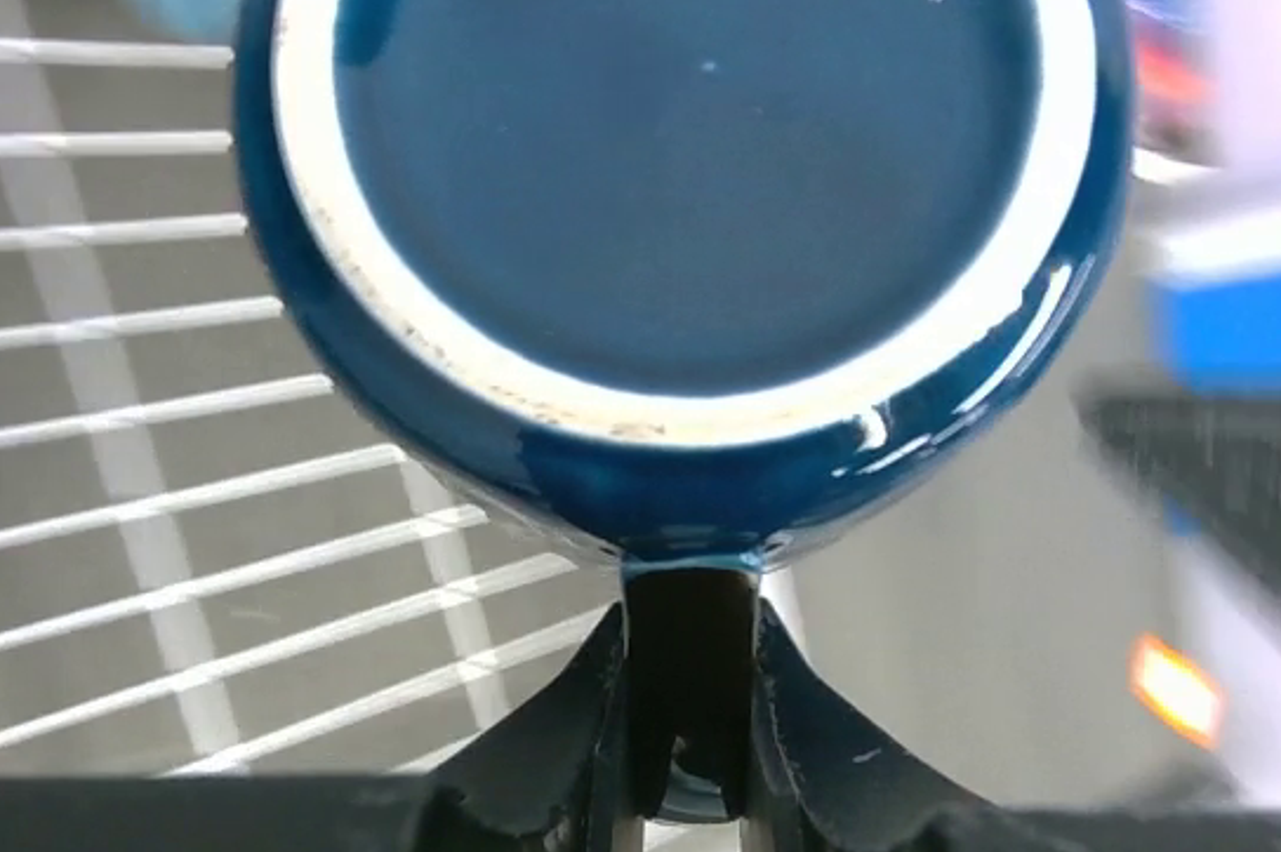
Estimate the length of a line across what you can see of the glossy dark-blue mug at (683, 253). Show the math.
Real size ≈ 7.4 cm
Opposite edges: (264, 253), (1107, 253)
Size in pixels = 1107 - 264 = 843 px
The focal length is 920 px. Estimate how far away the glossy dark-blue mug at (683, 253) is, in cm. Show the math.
Distance from the camera = focal length · real size / size in pixels = 920 · 7.4 / 843 = 8.1 cm
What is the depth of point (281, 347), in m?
0.333
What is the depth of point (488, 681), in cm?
37.4
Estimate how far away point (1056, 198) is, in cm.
7.6
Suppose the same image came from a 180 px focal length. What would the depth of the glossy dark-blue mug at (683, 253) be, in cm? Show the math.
Distance from the camera = focal length · real size / size in pixels = 180 · 7.4 / 843 = 1.6 cm
